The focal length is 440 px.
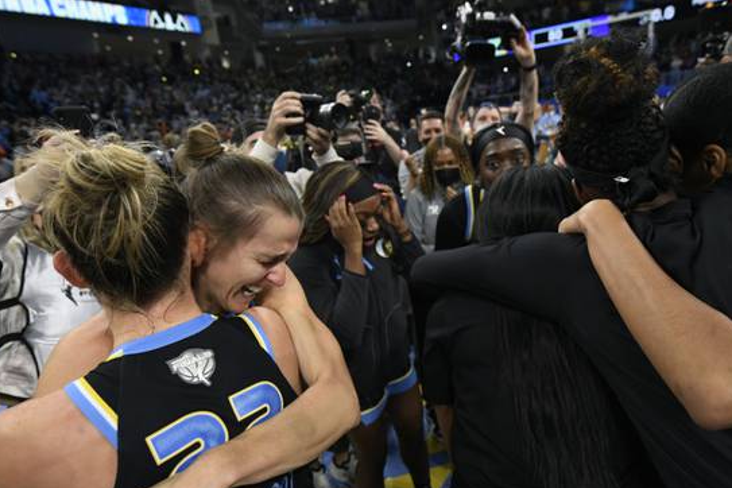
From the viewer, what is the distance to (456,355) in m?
1.25

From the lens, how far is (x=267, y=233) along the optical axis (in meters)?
1.37

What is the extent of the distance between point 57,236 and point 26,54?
24.4 meters

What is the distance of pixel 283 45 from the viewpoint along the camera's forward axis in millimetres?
28625

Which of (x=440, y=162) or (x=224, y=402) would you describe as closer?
(x=224, y=402)

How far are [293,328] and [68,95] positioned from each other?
21612 millimetres

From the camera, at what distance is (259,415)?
1.05 meters

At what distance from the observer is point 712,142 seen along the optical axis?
0.99 meters

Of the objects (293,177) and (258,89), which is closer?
(293,177)

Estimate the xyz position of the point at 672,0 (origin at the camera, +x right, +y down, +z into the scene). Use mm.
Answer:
(11190, -8869, 15361)

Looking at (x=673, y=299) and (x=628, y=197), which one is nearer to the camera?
(x=673, y=299)

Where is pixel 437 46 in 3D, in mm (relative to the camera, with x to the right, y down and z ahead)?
(4607, -12393, 27764)

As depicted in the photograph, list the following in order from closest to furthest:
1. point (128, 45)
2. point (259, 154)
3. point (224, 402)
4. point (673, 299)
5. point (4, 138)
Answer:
point (673, 299) < point (224, 402) < point (259, 154) < point (4, 138) < point (128, 45)

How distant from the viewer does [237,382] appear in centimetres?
103

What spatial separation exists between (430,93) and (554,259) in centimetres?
2408

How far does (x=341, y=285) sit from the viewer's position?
1.94 m

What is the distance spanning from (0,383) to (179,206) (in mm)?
1775

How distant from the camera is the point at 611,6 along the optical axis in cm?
1774

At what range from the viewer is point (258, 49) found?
91.5 ft

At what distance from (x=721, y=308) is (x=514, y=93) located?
21.2 meters

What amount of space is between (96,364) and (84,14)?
24167 millimetres

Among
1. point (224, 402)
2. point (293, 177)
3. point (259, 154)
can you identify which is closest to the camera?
point (224, 402)

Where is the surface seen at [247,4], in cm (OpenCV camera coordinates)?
(-669, -1380, 2655)
